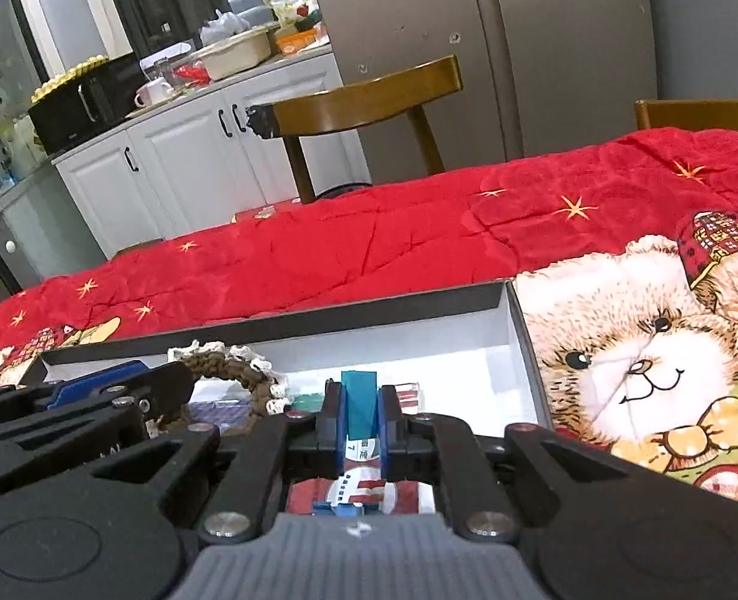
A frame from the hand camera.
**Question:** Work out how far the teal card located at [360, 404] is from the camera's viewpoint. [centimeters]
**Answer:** ~12.2 centimeters

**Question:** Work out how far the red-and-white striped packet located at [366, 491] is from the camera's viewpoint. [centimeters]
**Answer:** ~16.8 centimeters

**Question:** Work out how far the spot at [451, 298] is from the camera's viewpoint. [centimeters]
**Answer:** ~21.1 centimeters

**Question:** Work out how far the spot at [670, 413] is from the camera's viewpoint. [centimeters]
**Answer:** ~16.4 centimeters

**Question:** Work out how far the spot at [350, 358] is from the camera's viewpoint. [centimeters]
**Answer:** ~23.0 centimeters

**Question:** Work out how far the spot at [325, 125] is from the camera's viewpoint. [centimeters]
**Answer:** ~90.6 centimeters

